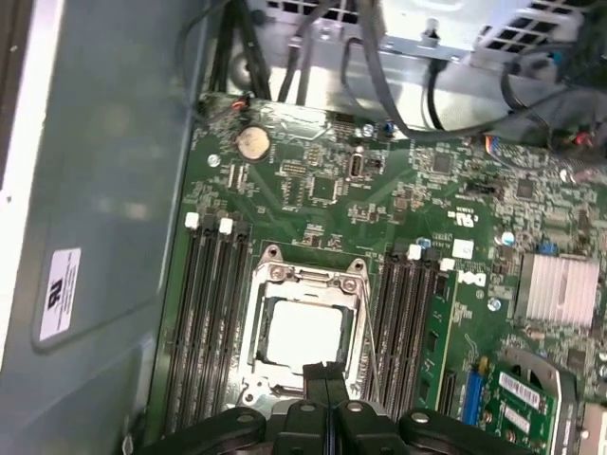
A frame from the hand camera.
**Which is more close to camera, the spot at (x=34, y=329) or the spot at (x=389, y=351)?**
spot at (x=34, y=329)

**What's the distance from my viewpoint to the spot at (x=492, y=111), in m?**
0.26

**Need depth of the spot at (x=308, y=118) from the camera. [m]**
0.24

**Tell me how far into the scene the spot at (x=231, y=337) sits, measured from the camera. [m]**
0.24

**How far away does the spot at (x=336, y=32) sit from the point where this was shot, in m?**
0.25

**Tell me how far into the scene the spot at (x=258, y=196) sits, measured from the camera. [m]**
0.24

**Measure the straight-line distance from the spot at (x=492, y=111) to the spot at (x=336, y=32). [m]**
0.12

